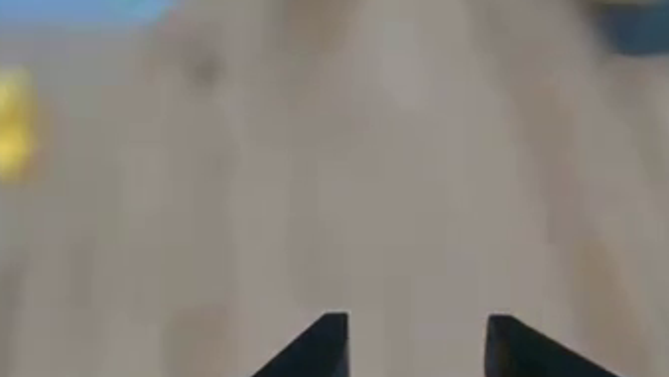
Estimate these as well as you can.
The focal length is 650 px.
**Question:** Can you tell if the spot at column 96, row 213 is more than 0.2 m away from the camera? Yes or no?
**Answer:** Yes.

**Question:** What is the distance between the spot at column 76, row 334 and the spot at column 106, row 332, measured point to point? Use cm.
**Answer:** Straight line: 1.9 cm.

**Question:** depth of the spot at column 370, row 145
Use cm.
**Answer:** I'd say 52.8 cm.

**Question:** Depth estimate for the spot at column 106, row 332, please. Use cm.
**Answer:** About 42.2 cm from the camera.

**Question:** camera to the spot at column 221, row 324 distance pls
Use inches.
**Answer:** Its depth is about 16.9 in.

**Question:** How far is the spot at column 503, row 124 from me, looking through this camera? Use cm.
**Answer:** That's 55.1 cm.

